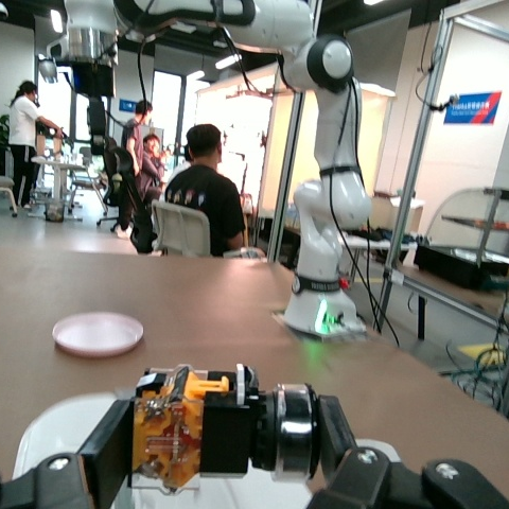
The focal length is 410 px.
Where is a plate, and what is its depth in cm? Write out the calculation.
Pixel: (87, 334)
Opposite edges: (52, 334), (142, 334)
Apparent size = 142 - 52 = 90 px
Real size ≈ 18.3 cm
Distance = focal length * real size / apparent size = 410 * 18.3 / 90 = 83.4 cm
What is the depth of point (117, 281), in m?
1.288
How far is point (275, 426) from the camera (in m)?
0.143
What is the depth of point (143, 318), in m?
1.044
